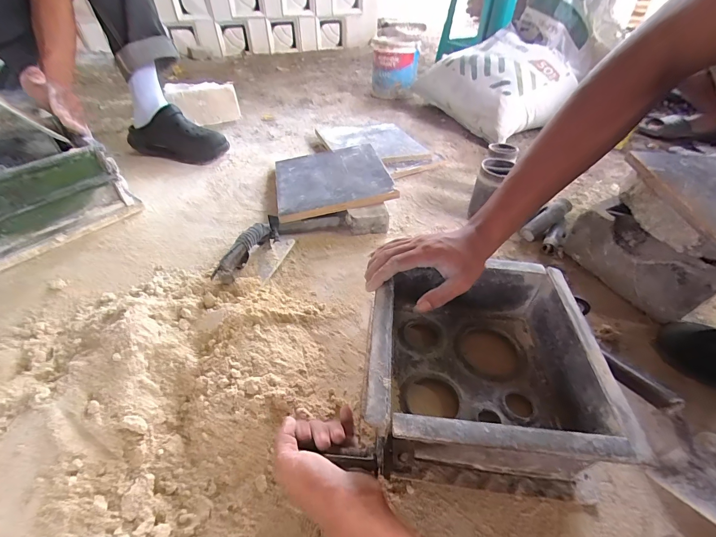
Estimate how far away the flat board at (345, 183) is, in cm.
73.9
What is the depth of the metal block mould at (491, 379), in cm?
39.5
